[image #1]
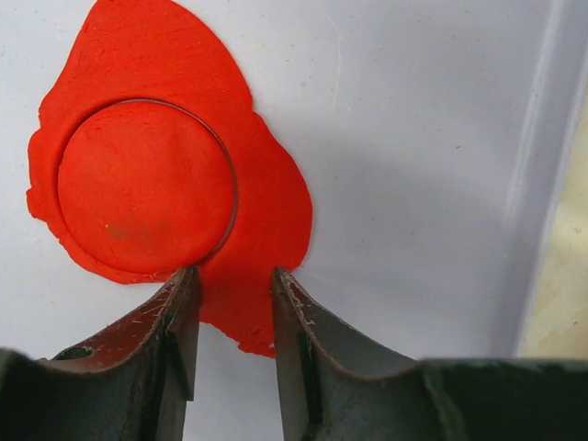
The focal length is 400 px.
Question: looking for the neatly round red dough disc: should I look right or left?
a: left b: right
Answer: a

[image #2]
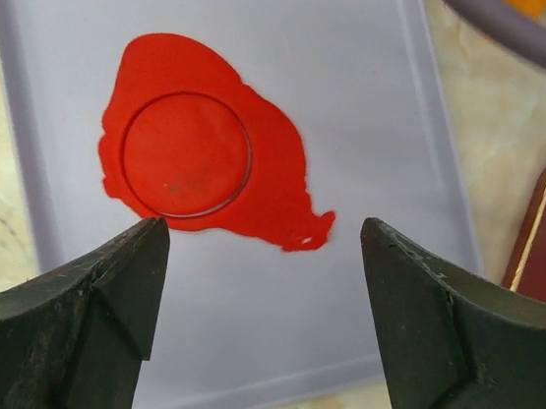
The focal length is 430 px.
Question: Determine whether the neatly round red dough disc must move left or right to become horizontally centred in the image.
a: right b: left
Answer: a

